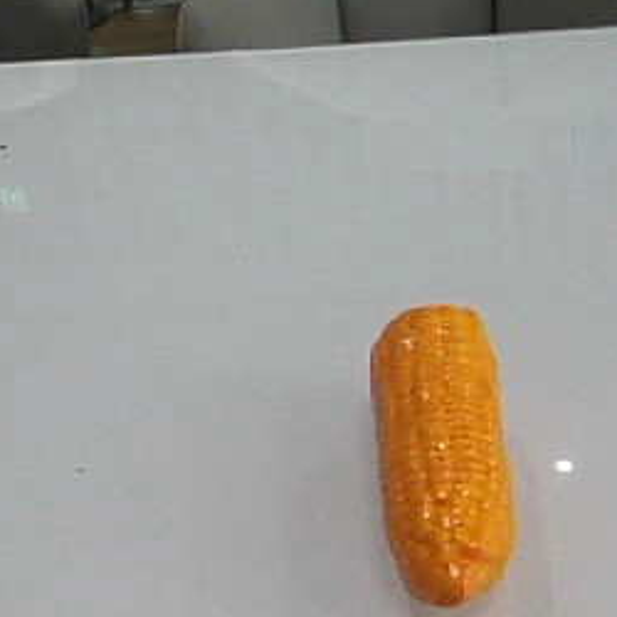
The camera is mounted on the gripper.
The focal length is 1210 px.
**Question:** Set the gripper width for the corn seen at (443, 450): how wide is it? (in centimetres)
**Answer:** 3.9 cm

